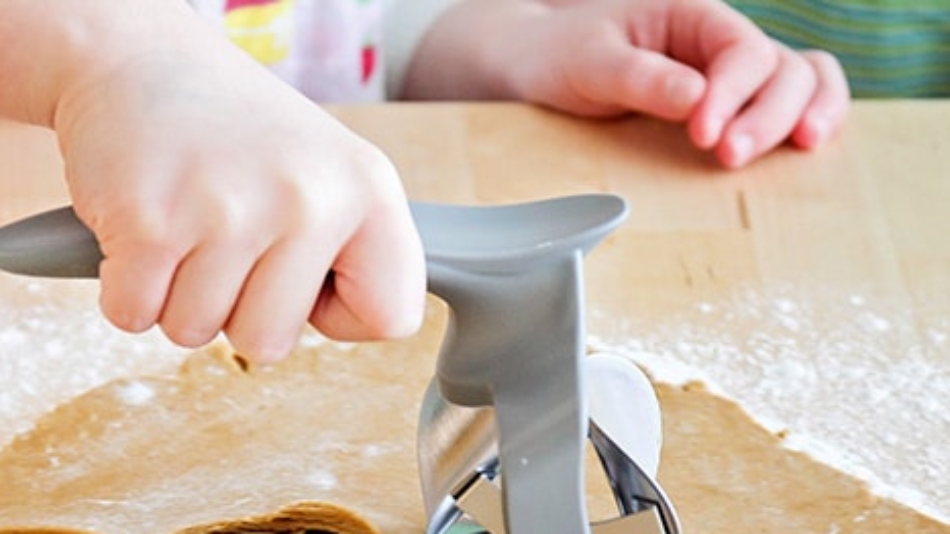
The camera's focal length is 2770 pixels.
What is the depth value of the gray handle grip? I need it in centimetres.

61.1 centimetres

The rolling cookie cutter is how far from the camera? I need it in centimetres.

61.4 centimetres

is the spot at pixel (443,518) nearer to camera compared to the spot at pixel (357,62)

yep

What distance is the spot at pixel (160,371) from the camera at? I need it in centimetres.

73.2 centimetres

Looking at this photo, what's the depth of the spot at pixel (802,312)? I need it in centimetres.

75.5 centimetres

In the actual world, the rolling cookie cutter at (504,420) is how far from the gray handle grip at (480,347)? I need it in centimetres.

1.7 centimetres

